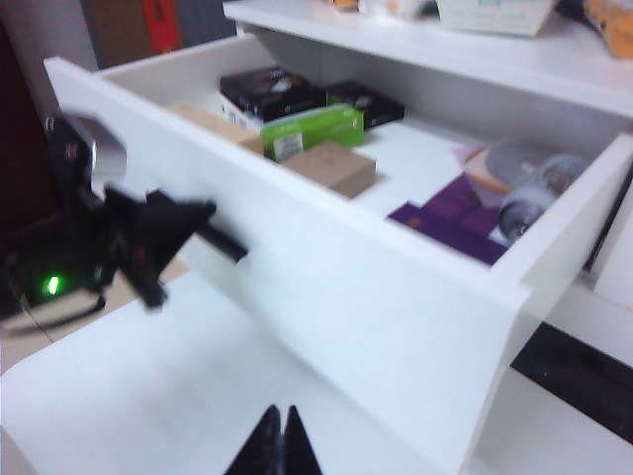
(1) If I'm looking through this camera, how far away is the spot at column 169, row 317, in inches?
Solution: Close to 24.2 in.
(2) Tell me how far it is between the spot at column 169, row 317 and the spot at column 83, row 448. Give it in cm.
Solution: It comes to 18.8 cm.
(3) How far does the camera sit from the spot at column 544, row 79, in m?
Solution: About 0.417 m from the camera.
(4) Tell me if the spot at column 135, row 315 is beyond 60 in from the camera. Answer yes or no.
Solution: no
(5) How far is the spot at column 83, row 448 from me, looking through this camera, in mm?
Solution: The depth is 469 mm.
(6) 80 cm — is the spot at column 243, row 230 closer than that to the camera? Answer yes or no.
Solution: yes
